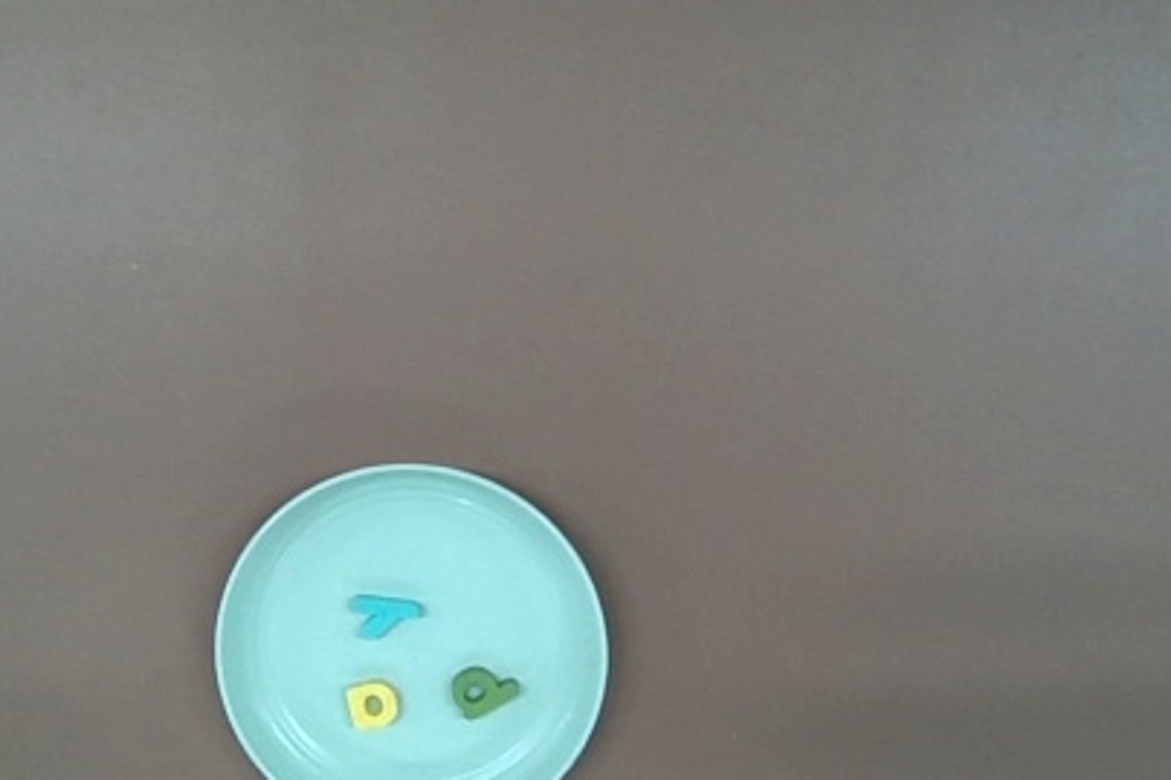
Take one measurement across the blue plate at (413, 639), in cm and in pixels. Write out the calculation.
Physical size ≈ 19.9 cm
Opposite edges: (215, 652), (607, 652)
Size in pixels = 607 − 215 = 392 px
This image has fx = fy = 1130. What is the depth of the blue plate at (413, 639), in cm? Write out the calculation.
Distance = focal length × physical size / size in pixels = 1130 × 19.9 / 392 = 57.4 cm
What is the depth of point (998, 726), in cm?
58.3
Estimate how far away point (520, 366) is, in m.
0.566
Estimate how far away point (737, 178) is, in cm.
54.6
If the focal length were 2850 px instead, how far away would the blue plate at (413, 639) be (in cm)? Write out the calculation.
Distance = focal length × physical size / size in pixels = 2850 × 19.9 / 392 = 144.7 cm
